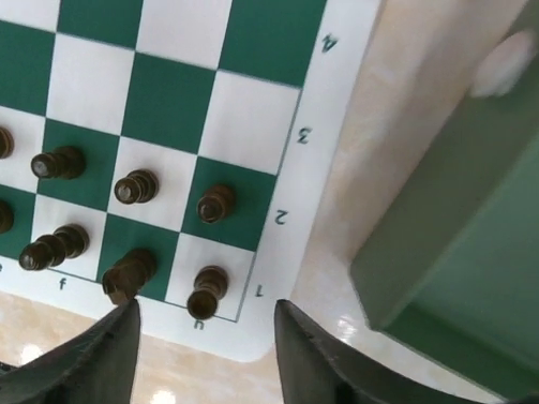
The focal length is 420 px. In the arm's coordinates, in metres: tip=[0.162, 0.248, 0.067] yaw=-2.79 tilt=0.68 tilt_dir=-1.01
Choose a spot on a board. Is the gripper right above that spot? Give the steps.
Board: pixel (208, 88)
Where the gripper would land: (228, 270)
Gap right in the image ≈ -0.009 m
Gap up in the image ≈ 0.082 m
Image right, in the arm's axes = (cos(yaw), sin(yaw)) = (cos(-2.79), sin(-2.79)) = (-0.939, -0.344)
Image up, in the arm's axes = (-sin(yaw), cos(yaw)) = (0.344, -0.939)
Move = gap right × image right + gap up × image up = -0.009 × (-0.939, -0.344) + 0.082 × (0.344, -0.939) = (0.037, -0.074) m
New position = tip + move = (0.162, 0.248) + (0.037, -0.074) = (0.199, 0.174) m
Length of the move = √(0.037² + (-0.074)²) = 0.083 m
Lined up (within 0.02 m)? 0.083 ≥ 0.02, so no
